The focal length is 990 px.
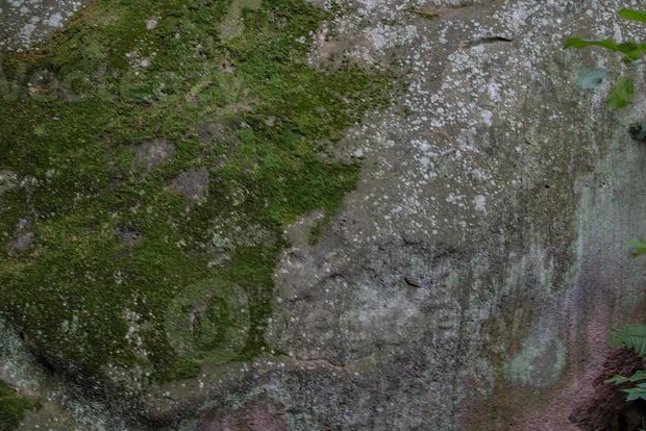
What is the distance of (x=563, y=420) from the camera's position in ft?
13.6

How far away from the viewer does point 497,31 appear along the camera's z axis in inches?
173

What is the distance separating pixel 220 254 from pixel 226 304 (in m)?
0.21

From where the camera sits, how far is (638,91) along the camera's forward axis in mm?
4380

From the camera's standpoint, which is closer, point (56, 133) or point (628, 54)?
point (628, 54)

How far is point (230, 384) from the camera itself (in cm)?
376

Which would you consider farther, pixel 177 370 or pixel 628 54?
pixel 177 370

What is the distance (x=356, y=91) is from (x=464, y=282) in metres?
0.93

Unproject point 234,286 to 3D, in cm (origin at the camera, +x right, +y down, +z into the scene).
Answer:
(-34, 27, 389)

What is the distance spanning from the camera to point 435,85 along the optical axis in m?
4.26

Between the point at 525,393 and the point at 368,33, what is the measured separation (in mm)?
1650

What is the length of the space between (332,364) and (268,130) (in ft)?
3.31

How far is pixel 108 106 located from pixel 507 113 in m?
1.71

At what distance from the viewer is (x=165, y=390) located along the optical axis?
3733 millimetres

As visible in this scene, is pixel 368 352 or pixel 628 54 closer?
pixel 628 54

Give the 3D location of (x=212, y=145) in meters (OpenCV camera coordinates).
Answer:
(-0.47, -0.30, 4.13)

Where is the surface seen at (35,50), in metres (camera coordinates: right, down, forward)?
(-1.29, -0.74, 4.35)

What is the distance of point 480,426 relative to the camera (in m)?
4.01

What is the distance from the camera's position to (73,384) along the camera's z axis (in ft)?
12.4

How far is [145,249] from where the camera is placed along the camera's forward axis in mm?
3937

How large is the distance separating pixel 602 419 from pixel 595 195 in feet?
3.01
